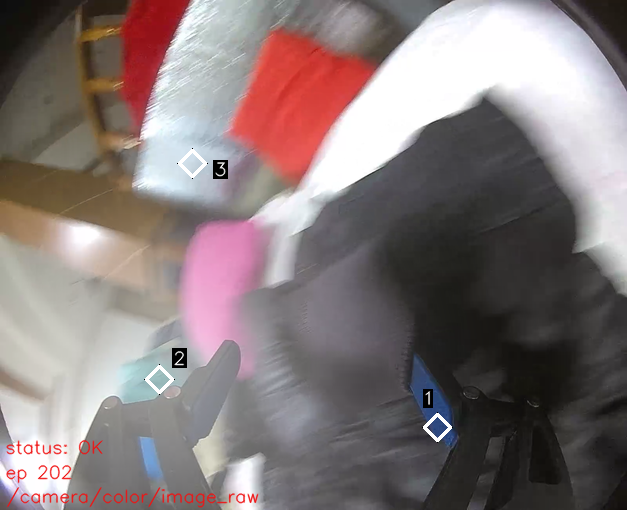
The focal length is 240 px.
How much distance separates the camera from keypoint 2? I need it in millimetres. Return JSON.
{"answer_mm": 717}
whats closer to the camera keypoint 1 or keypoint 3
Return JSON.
{"answer": "keypoint 1"}
